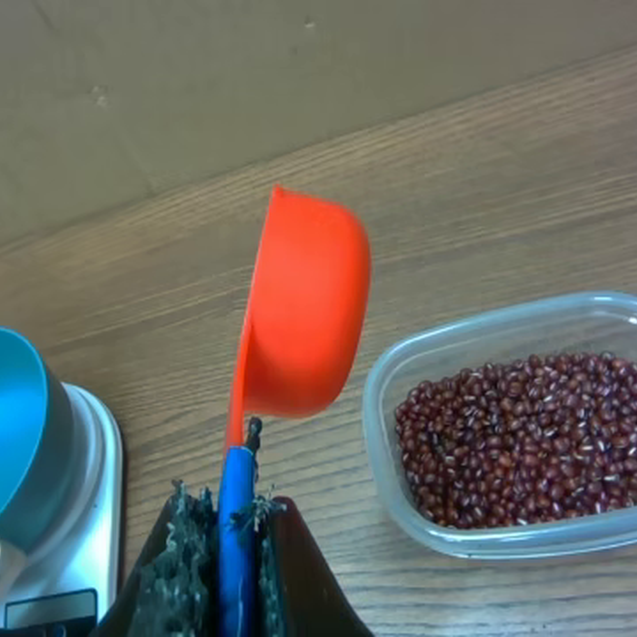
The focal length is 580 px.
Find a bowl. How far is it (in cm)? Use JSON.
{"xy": [591, 321], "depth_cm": 29.9}
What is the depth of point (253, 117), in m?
0.52
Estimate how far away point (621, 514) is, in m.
0.24
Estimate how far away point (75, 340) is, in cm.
51.1
